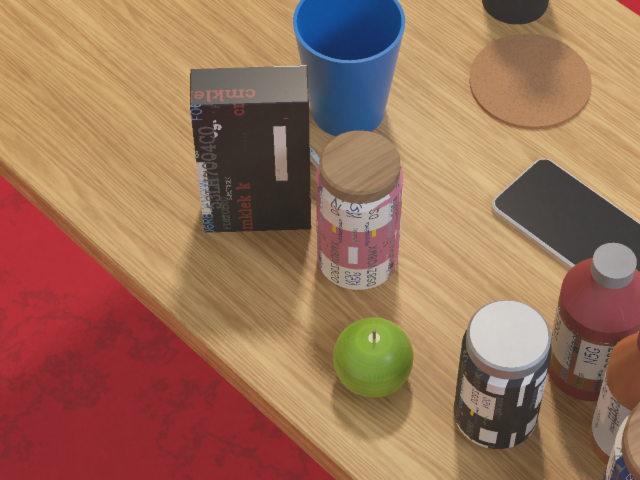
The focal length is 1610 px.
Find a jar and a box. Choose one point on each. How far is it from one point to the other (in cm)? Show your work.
Jar: pixel (358, 209), depth ≈ 118.0 cm
Box: pixel (252, 147), depth ≈ 121.5 cm
Gap across the image ≈ 9.2 cm
Depth gap = 121.5 - 118.0 = 3.5 cm
Straight-line distance = √(gap across the image² + depth gap²) = √(9.2² + 3.5²) = 9.8 cm
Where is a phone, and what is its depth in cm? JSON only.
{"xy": [564, 214], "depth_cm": 130.3}
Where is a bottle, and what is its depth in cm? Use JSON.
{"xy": [593, 319], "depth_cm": 113.2}
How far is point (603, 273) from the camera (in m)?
1.110
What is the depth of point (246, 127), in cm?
119.5
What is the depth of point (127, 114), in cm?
137.6
